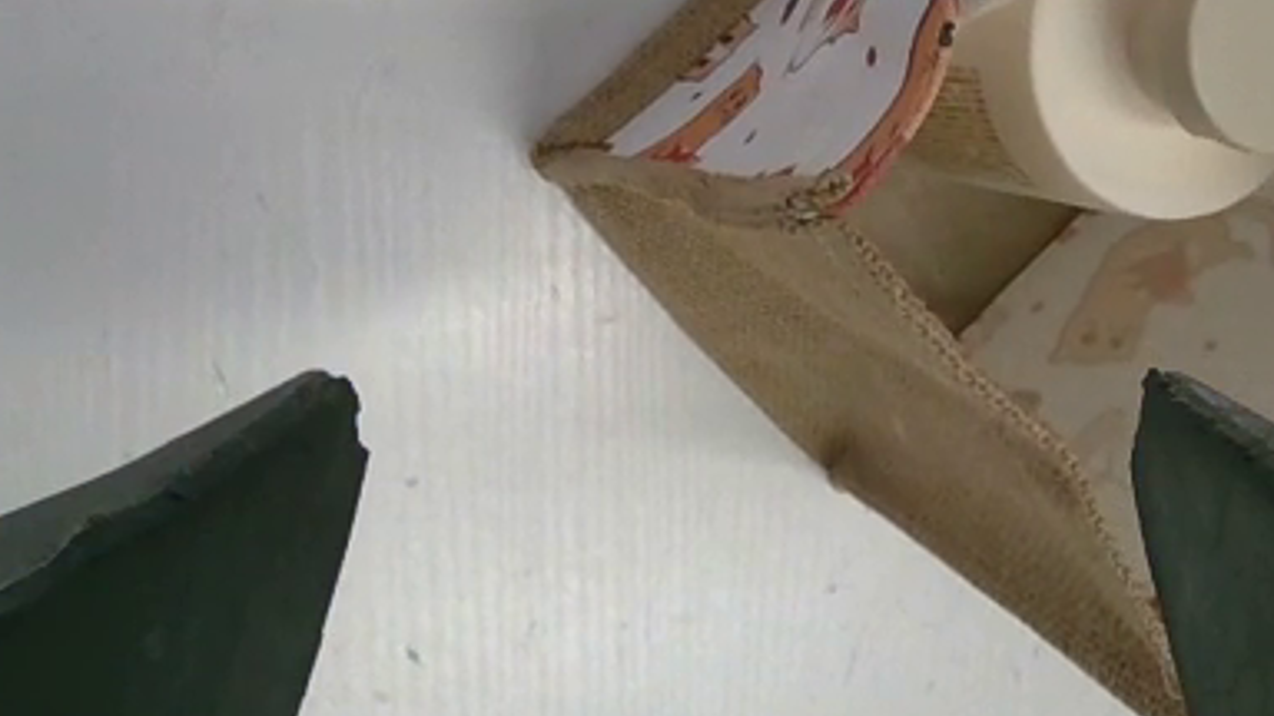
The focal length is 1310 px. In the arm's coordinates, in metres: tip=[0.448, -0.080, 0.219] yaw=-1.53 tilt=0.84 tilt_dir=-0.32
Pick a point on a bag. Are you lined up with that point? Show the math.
Bag: at (734, 157)
Going straight down, the gripper lands at: (478, 232)
Offset right in the picture ≈ 0.032 m
Offset up in the picture ≈ 0.023 m
Picture right, in the arm's axes = (cos(yaw), sin(yaw)) = (cos(-1.53), sin(-1.53)) = (0.041, -0.999)
Picture up, in the arm's axes = (-sin(yaw), cos(yaw)) = (0.999, 0.041)
Move = offset right · picture right + offset up · picture up = 0.032 · (0.041, -0.999) + 0.023 · (0.999, 0.041) = (0.024, -0.031) m
Goal = tip + move = (0.448, -0.080) + (0.024, -0.031) = (0.472, -0.111) m
Distance to move = √(0.024² + (-0.031)²) = 0.039 m
Lined up (within 0.02 m)? 0.039 ≥ 0.02, so no
